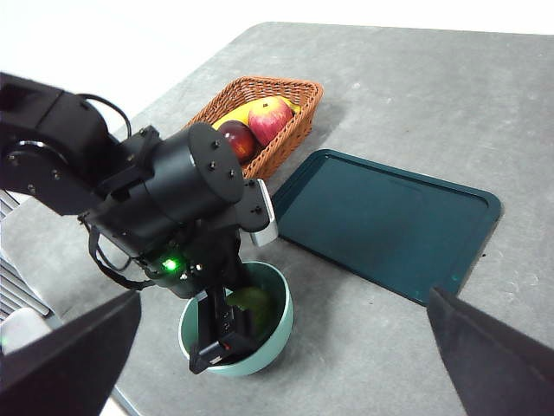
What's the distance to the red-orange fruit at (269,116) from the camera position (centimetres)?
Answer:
Approx. 57.9 cm.
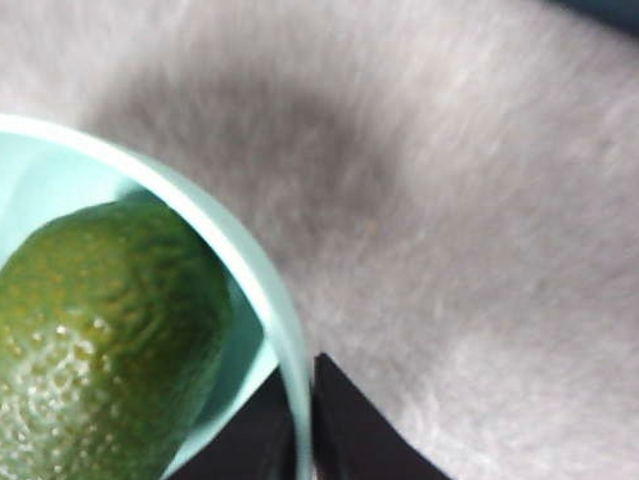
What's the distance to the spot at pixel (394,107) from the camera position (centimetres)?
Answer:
Approx. 14.5 cm.
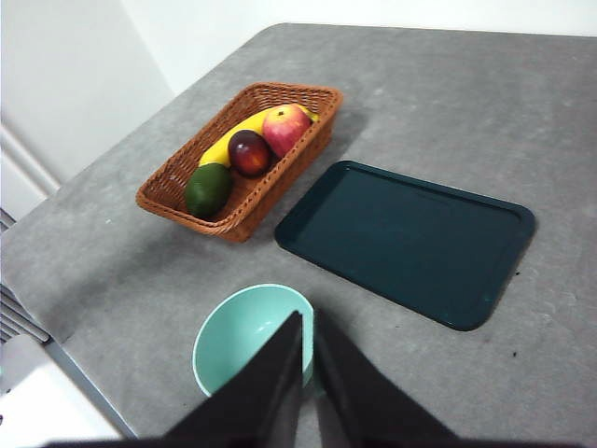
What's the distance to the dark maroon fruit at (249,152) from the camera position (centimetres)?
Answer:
Approx. 57.9 cm.
